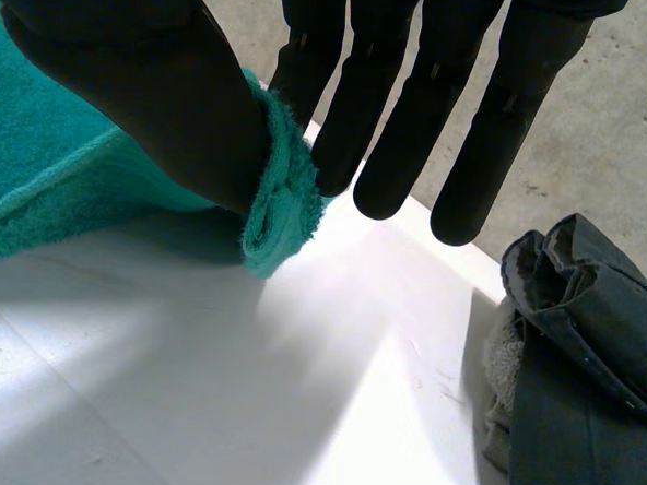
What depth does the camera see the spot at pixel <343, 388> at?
0.212 meters
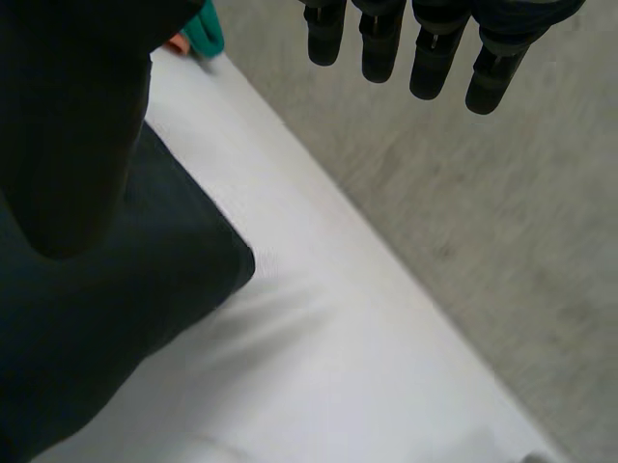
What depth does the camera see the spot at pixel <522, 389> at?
0.594 meters
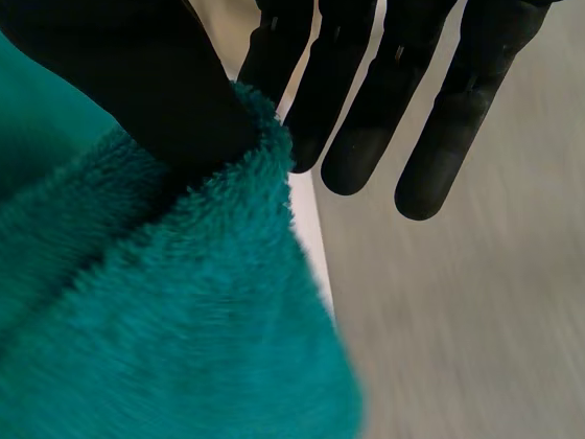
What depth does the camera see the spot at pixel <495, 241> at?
0.633 meters
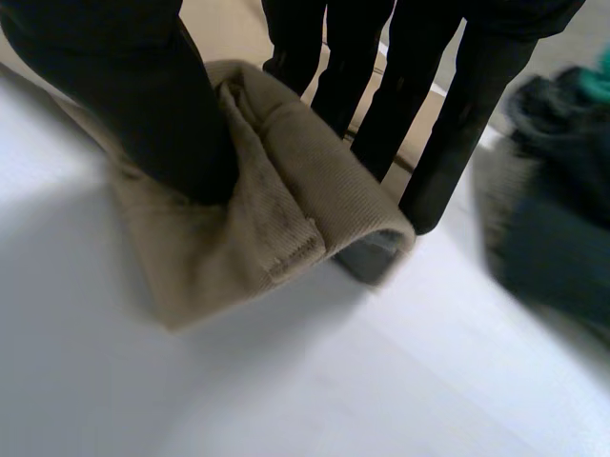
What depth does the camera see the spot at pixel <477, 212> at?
0.262 meters
